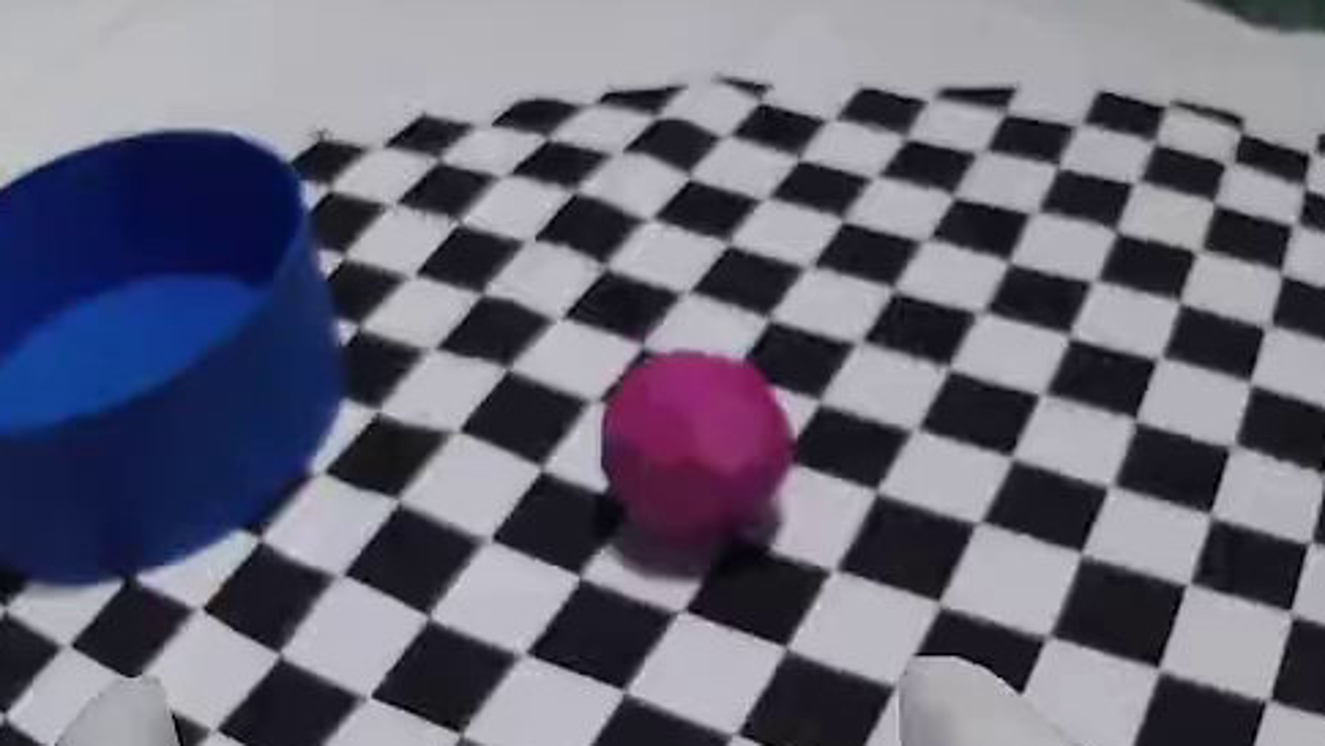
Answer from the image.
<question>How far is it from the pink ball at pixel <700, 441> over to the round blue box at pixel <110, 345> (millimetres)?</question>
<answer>158 millimetres</answer>
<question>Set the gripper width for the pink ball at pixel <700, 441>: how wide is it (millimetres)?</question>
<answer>32 millimetres</answer>
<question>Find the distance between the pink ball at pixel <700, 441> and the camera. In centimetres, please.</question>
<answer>25.1 centimetres</answer>
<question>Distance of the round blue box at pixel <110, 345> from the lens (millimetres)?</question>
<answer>316 millimetres</answer>
